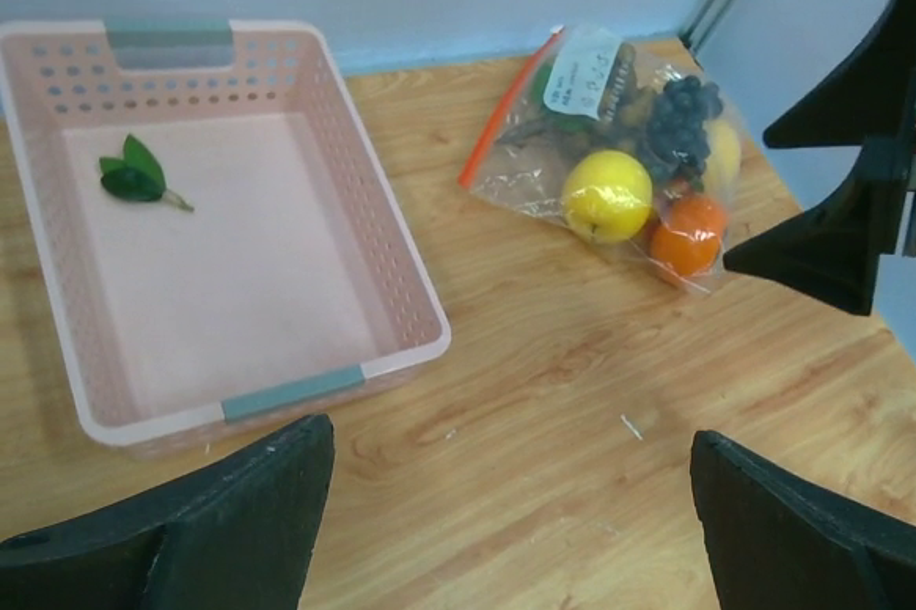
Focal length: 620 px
Which side of the frame should the arm head for if it wants to avoid the yellow round fruit at (608, 189): right or left? Answer in JSON.
Answer: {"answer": "left"}
Suppose a fan blew on the orange at (685, 244) from the side that faces the centre of the picture. Which way would it get pushed, right or left? Answer in JSON.
Answer: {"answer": "right"}
If the picture were rotated 90 degrees to the right, would the yellow round fruit at (608, 189) sit above or below the leaf at (137, 158)? Answer in JSON.
Answer: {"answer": "below"}
A curtain drawn sideways across the camera's view hides the orange at (685, 244) sooner than the leaf at (137, 158). Was it drawn from the right or left? Answer in JSON.
Answer: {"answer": "right"}
